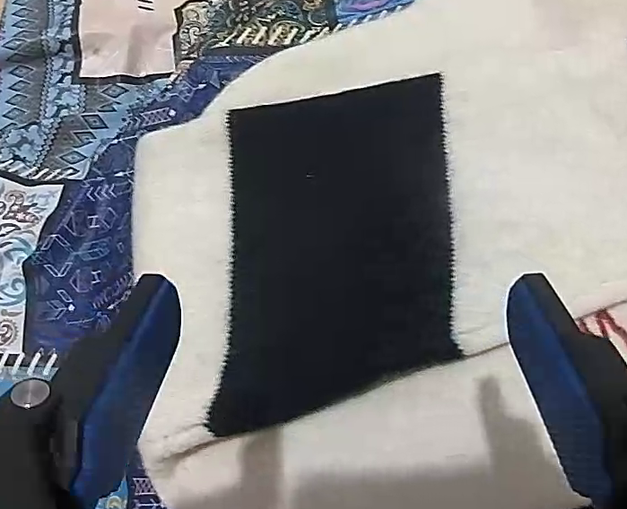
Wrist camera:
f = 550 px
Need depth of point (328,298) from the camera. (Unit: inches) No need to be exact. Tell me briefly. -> In this image, the depth of point (328,298) is roughly 9 inches.
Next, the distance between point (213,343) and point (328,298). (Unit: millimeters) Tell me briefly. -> The real-world distance between point (213,343) and point (328,298) is approximately 52 millimeters.
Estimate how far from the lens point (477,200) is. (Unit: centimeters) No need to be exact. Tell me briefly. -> In camera coordinates, point (477,200) has a depth of 23 centimeters.
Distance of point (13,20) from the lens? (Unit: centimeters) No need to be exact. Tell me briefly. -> From where the picture was taken, point (13,20) is about 43 centimeters away.
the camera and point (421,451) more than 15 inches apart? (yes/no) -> no
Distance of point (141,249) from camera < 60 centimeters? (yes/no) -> yes
